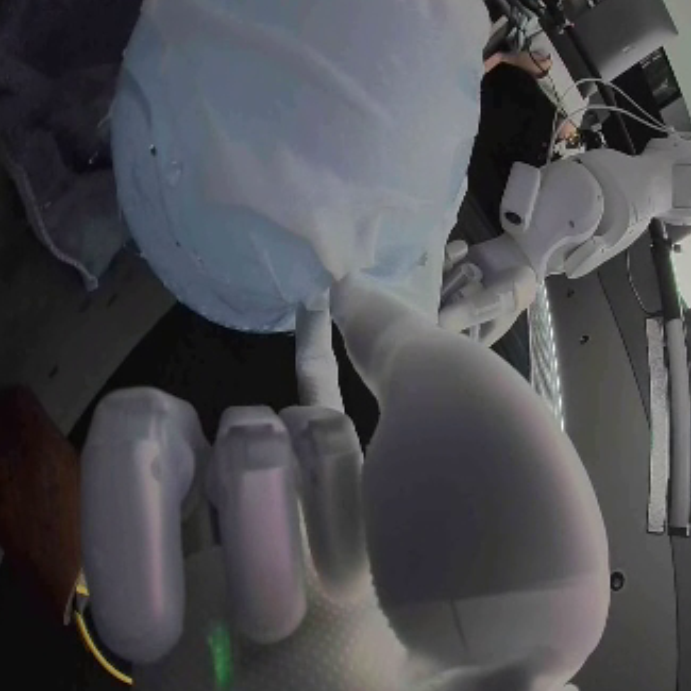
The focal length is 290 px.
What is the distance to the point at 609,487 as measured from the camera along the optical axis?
0.892 metres

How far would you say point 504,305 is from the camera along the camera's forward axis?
0.251 metres

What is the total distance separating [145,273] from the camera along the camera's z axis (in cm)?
22.9

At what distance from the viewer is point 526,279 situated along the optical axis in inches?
9.94

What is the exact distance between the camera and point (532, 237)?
25.2cm

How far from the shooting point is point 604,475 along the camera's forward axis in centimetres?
94.3
